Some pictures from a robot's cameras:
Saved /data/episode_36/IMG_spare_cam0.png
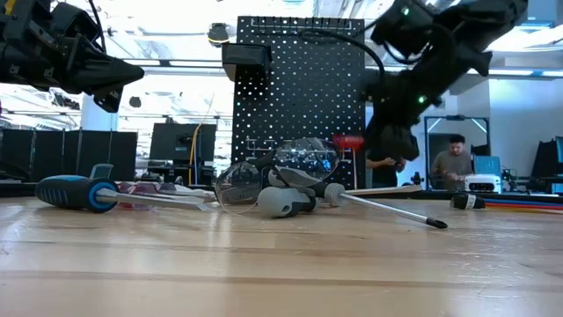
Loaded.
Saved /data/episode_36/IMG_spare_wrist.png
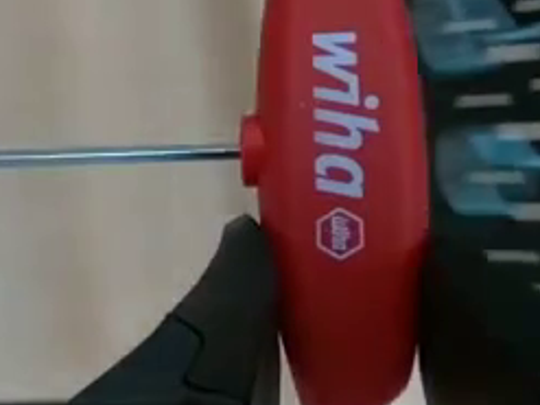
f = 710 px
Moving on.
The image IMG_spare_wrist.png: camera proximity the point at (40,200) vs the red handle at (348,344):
The red handle at (348,344)
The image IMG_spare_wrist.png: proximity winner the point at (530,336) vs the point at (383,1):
The point at (530,336)
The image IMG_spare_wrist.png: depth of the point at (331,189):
9 cm
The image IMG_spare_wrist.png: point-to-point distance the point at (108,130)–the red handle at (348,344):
14 cm
